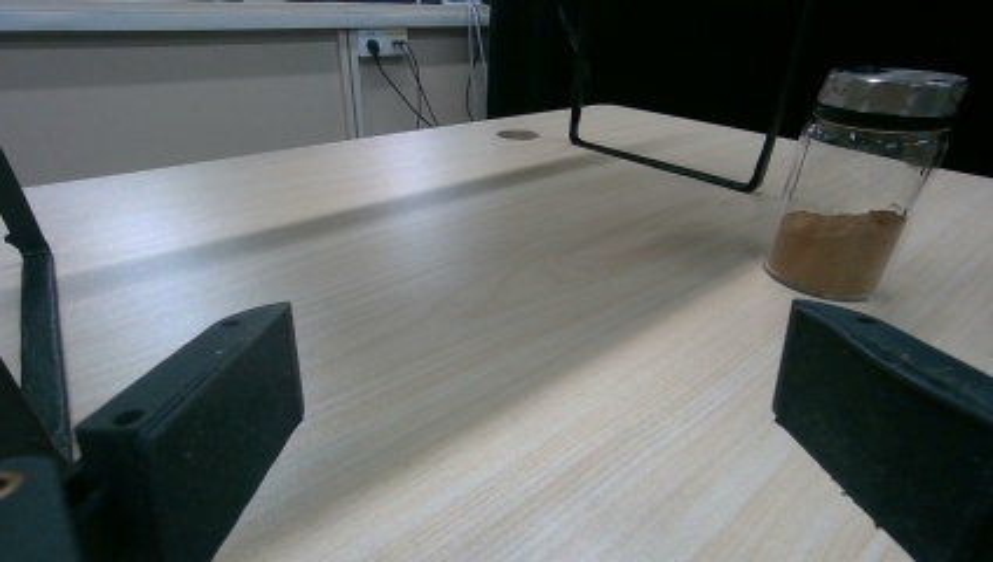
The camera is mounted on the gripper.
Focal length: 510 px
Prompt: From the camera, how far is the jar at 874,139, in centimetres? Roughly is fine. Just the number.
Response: 23

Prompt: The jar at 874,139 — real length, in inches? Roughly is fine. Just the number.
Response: 4

